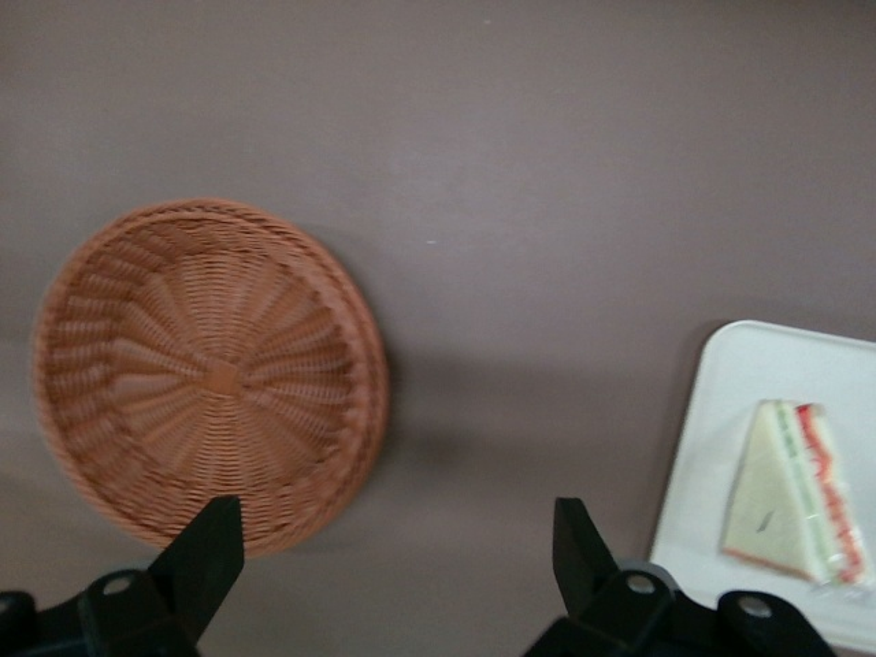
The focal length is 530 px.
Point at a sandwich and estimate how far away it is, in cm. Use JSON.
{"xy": [794, 494], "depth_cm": 38.9}
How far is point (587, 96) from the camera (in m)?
0.43
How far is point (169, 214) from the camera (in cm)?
41.0
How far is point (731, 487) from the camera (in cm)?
45.8
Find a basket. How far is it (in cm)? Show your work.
Position in the image: (207, 371)
Edge pixels: (34, 360), (388, 392)
Apparent size = sqrt((388 - 34)^2 + (392 - 360)^2) = 355 px
Physical size: about 29.0 cm
Depth = focal length * physical size / apparent size = 530 * 29.0 / 355 = 43.3 cm
